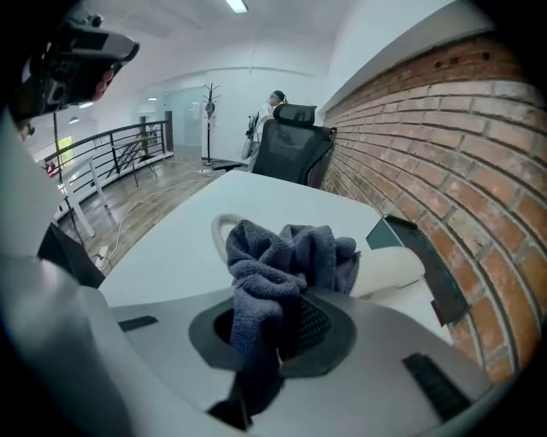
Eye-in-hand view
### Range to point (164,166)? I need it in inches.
approx. 93.2 inches

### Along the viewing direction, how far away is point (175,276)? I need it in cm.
approx. 13.5 centimetres

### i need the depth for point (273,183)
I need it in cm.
approx. 44.4 centimetres

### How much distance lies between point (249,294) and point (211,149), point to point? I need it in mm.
approx. 3516 millimetres

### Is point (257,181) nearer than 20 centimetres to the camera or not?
no

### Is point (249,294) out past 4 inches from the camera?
no

